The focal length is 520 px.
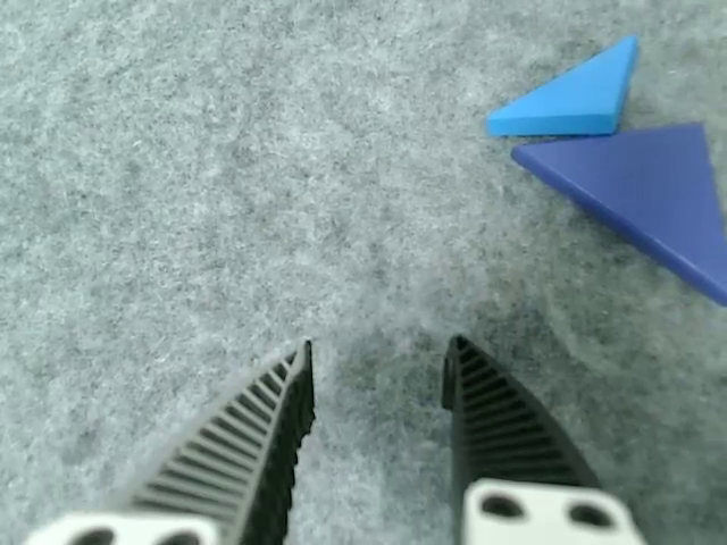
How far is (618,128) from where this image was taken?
14.6 centimetres

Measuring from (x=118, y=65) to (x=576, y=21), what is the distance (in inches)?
5.73

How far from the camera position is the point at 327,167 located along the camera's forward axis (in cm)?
16.0

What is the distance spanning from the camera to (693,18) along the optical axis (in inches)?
5.76

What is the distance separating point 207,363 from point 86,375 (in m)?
0.040

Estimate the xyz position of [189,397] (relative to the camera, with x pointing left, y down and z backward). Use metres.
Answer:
(0.050, 0.041, -0.160)

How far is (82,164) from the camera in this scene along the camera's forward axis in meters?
0.172

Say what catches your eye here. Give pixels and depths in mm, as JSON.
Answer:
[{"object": "dark blue triangle", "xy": [648, 187], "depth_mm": 136}, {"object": "carpet", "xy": [172, 170], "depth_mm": 168}, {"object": "light blue triangle", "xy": [568, 95], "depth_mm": 140}]

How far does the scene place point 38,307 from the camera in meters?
0.170

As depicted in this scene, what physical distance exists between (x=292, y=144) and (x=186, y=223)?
42mm

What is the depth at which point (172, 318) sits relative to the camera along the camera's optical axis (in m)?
0.163

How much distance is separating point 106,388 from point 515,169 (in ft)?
0.469

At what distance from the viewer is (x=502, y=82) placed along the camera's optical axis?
15.4cm

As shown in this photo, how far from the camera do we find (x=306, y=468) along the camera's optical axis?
0.503 ft

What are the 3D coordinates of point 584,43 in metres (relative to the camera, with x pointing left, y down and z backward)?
(-0.068, -0.065, -0.151)
